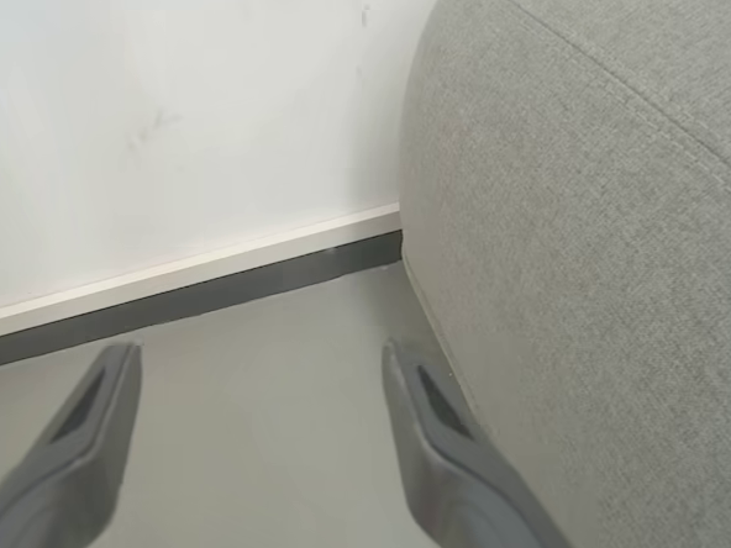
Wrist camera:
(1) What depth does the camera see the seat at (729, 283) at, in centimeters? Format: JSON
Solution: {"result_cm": 18.1}
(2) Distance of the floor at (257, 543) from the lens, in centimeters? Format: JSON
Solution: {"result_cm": 43.2}
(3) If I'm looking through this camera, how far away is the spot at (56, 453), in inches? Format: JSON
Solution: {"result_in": 3.2}
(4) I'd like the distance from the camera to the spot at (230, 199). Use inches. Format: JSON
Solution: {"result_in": 21.4}
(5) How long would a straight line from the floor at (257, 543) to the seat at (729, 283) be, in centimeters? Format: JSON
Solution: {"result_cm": 36.9}
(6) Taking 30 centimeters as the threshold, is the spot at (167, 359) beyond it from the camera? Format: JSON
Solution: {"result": true}
